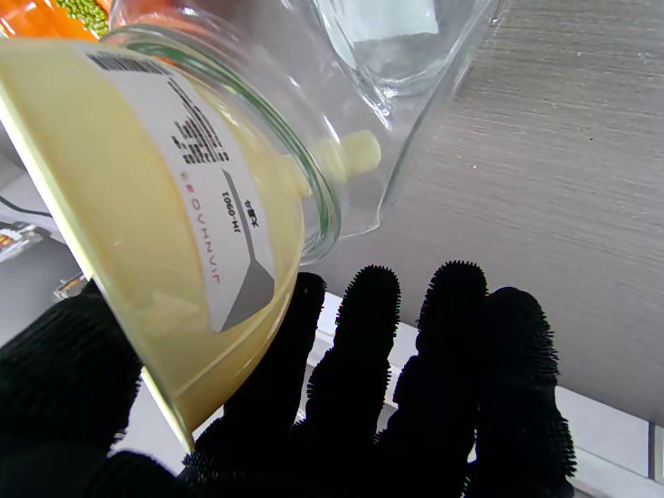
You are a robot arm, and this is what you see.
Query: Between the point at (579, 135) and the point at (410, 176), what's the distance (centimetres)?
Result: That's roughly 10.5 cm.
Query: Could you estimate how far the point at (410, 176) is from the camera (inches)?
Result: The point at (410, 176) sits about 11.1 in away.
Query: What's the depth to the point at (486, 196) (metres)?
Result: 0.264 m from the camera.
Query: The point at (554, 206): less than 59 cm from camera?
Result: Yes.
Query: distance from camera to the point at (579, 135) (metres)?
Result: I'd say 0.204 m.
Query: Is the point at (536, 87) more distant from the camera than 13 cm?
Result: Yes.
